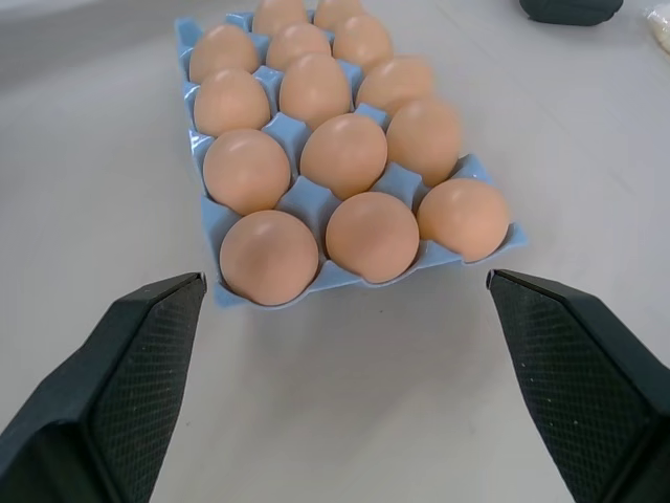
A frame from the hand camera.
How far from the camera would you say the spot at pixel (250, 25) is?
I'd say 29.5 cm.
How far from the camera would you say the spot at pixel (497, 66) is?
I'd say 34.2 cm.
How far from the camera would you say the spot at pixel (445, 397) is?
I'd say 17.1 cm.
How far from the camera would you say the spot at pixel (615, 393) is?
I'd say 6.1 cm.
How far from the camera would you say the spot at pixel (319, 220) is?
I'd say 18.7 cm.
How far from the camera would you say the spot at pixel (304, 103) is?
I'd say 22.2 cm.
